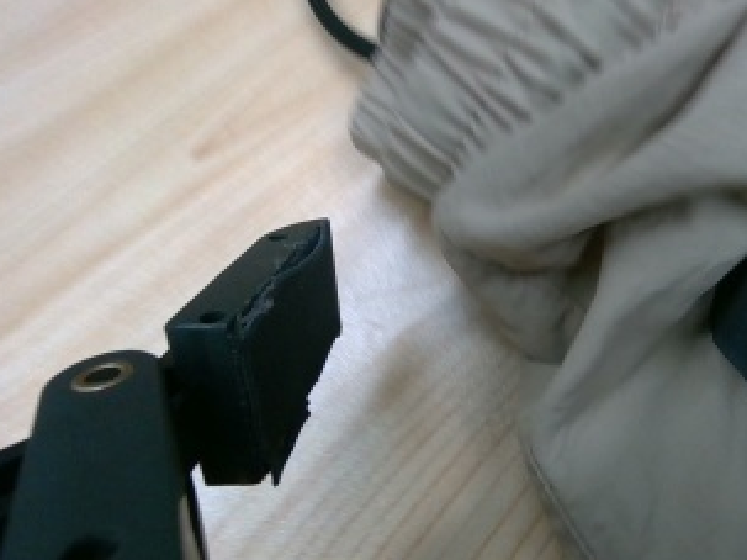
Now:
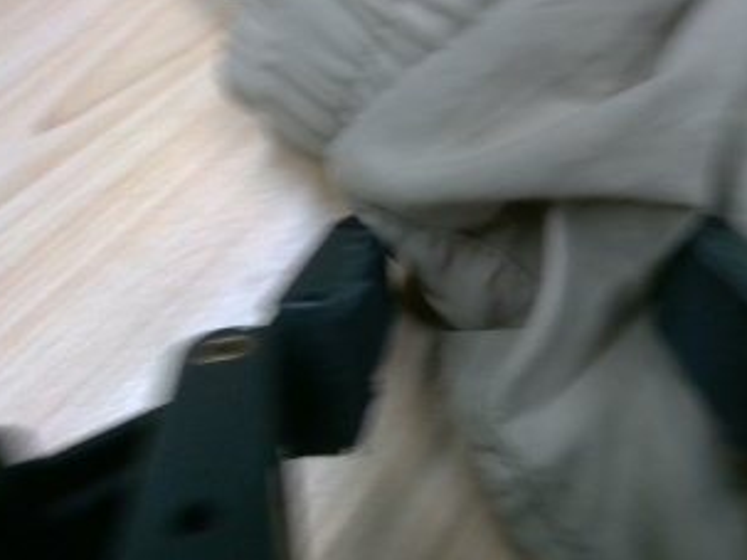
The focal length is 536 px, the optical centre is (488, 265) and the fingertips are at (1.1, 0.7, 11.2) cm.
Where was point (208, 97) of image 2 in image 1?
[335, 137]
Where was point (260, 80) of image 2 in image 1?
[385, 136]
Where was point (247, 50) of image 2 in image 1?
[375, 111]
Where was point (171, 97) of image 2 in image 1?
[304, 135]
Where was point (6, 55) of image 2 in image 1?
[173, 95]
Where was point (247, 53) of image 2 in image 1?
[375, 113]
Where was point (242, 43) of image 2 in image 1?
[371, 103]
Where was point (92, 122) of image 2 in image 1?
[240, 153]
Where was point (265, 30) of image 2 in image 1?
[391, 97]
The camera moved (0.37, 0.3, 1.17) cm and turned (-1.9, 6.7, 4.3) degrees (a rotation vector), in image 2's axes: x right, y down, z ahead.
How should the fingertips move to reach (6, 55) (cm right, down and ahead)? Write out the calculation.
Match in image 1: (173, 95)
Lens distortion: small
Corrected for the turn = (173, 95) rotated by (1.9, -6.7, -4.3) degrees = (64, 89)
Disparity in x = 64 - 6 = 58 px
Pixels from centre = 64 - 488 = -424 px
Depth = (focal length * move right - pixels from centre * move ahead) / disparity = (536 * 0.37 - (-424) * 1.17) / 58 = (198.32 - (-496.08)) / 58 = 694.4 / 58 = 12.0 cm
Right of the camera = (x - centre x) * depth / focal length = (6 - 488) * 12.0 / 536 = -10.8 cm
Down from the camera = (y - centre y) * depth / focal length = (55 - 265) * 12.0 / 536 = -4.7 cm
From the fingertips = (right, down, depth) - fingertips = (-10.8, -4.7, 12.0) - (1.1, 0.7, 11.2) = (-11.9, -5.4, 0.8) cm
Would the fingertips close on that exact spot? no
